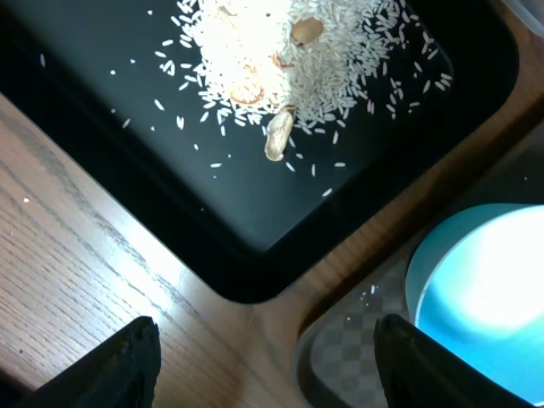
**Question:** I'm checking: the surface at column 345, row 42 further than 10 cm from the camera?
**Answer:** Yes

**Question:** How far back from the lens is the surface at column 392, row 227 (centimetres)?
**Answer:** About 23.1 cm

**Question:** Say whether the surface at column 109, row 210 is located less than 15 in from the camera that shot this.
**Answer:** Yes

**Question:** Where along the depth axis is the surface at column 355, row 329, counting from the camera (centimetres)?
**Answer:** About 24.7 cm

